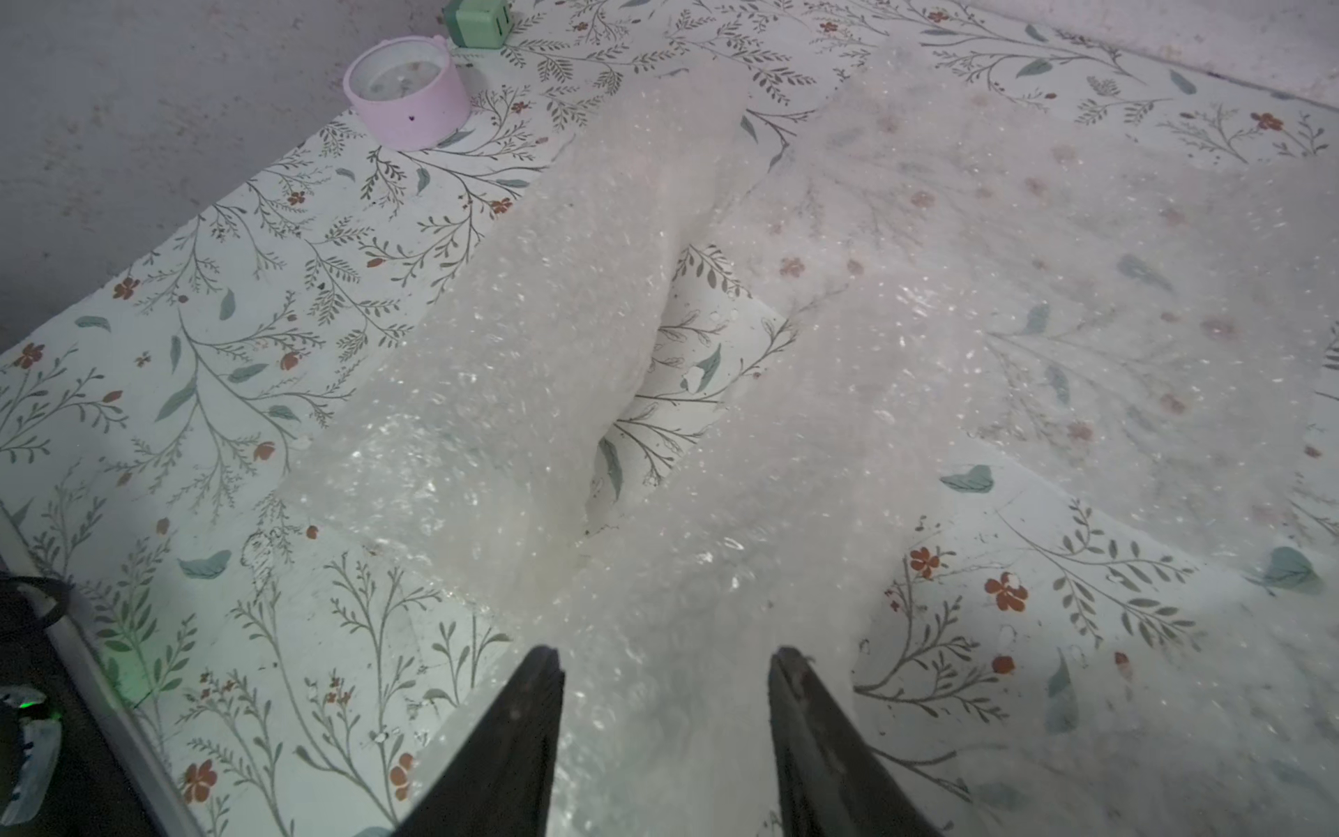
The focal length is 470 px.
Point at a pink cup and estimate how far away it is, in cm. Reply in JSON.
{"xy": [406, 94], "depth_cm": 36.9}
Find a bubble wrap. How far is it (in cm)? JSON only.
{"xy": [448, 469], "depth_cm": 15.9}
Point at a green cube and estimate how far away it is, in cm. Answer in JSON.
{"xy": [481, 36], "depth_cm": 41.7}
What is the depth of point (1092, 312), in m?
0.273
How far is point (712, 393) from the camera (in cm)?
26.6
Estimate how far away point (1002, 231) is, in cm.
30.3
